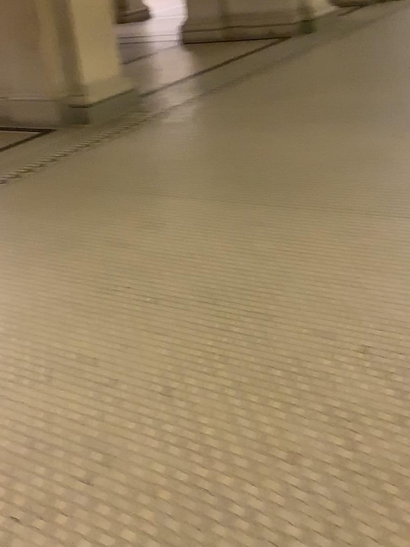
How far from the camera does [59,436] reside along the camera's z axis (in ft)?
7.37

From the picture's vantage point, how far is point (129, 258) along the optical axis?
3448mm

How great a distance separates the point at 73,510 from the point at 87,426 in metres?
0.36

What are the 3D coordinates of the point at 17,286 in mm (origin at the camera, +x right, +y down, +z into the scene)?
(-845, 59, 3311)

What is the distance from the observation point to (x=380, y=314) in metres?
2.70

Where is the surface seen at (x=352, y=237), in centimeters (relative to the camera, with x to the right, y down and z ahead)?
(66, -16, 336)

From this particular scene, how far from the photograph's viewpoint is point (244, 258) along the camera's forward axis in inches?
130

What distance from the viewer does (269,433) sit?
216cm

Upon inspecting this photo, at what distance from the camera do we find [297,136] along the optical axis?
4.96m

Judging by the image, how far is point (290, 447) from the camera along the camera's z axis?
2090 millimetres

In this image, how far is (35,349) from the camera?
109 inches

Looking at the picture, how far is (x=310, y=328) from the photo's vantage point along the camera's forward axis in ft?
8.77

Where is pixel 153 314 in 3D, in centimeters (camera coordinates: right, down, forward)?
(-20, 16, 291)

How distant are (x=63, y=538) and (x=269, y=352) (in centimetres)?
98
